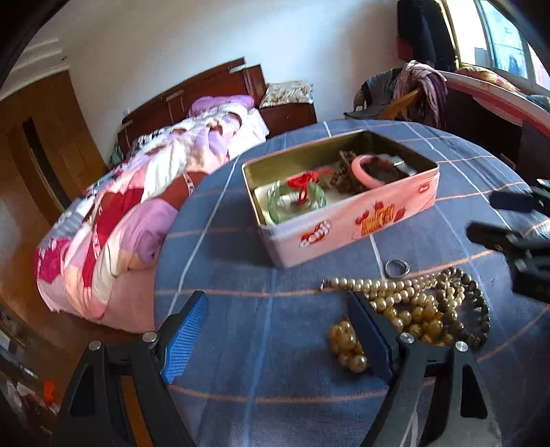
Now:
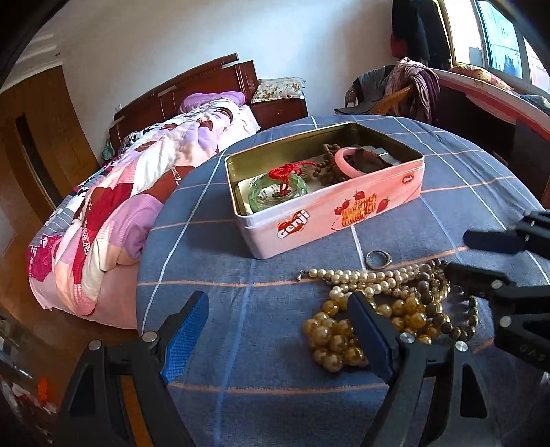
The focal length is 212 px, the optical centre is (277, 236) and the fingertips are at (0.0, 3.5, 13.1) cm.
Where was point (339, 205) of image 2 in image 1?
[359, 215]
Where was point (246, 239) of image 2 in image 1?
[268, 249]
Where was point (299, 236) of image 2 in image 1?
[320, 246]
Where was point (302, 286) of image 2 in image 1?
[324, 296]
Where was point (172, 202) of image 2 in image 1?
[187, 209]
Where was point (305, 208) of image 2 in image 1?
[327, 219]
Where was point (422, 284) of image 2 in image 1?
[440, 293]
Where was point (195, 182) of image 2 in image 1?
[209, 188]
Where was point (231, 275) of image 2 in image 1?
[253, 285]
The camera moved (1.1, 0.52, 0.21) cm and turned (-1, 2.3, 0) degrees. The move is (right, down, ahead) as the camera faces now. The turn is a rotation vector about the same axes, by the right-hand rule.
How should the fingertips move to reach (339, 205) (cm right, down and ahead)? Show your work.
Same point in image 1: (359, 215)
Lens distortion: too large to triangulate
Depth ~ 16.6 cm
Right of the camera ~ 5.1 cm
Down from the camera ~ -2.6 cm
Offset = (right, down, depth) - fingertips = (5.1, -2.6, 16.6) - (0.0, 3.5, 13.1) = (5.1, -6.1, 3.5) cm
Between the fingers? no
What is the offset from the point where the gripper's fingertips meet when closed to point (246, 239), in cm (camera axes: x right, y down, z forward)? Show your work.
Same point in image 1: (268, 249)
Lens distortion: too large to triangulate
Depth ~ 16.8 cm
Right of the camera = (x - centre x) * depth / focal length = (246 - 277) * 16.8 / 212 = -2.5 cm
Down from the camera = (y - centre y) * depth / focal length = (239 - 236) * 16.8 / 212 = 0.2 cm
Offset = (right, down, depth) - fingertips = (-2.5, 0.2, 16.8) - (0.0, 3.5, 13.1) = (-2.5, -3.3, 3.7) cm
Between the fingers? no
